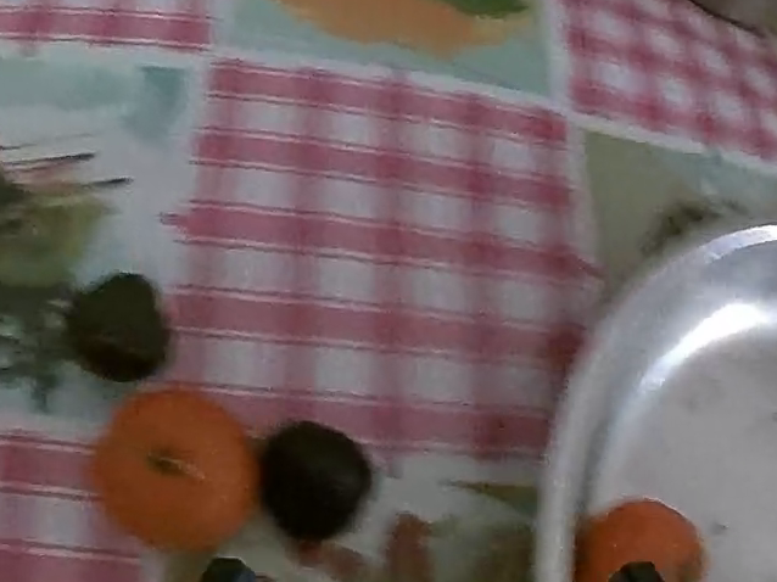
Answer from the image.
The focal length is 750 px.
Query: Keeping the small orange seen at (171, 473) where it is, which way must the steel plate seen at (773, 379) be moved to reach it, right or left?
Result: left
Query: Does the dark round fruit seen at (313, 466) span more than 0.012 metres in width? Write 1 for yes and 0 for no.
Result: 1
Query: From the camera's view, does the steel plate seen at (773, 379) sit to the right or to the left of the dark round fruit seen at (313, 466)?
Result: right
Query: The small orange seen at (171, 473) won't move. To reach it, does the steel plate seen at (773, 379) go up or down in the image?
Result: down
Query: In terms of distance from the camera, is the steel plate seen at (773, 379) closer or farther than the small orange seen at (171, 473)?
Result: farther
